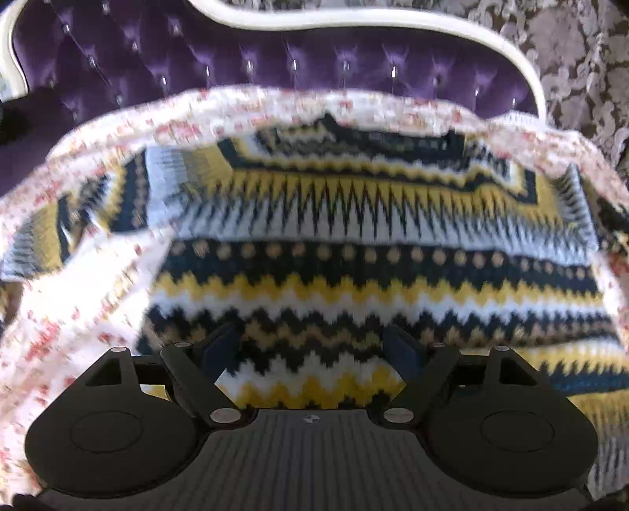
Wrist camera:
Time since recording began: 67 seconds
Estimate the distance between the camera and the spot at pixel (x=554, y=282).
approx. 17.8 centimetres
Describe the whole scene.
A knitted sweater with navy, yellow, white and light blue patterned bands is spread out on a pale floral cloth. Behind it is a purple tufted backrest with a white frame, in front of a patterned wall. A black gripper reaches in from the bottom of the view.
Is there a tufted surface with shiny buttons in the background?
Yes, there is a tufted surface with shiny buttons at the back.
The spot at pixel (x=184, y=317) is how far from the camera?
approx. 15.4 centimetres
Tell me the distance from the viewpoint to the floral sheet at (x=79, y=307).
approx. 18.7 centimetres
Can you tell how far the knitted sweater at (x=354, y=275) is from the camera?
approx. 18.1 centimetres
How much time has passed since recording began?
67 seconds
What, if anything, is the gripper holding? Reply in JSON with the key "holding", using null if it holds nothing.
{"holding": null}
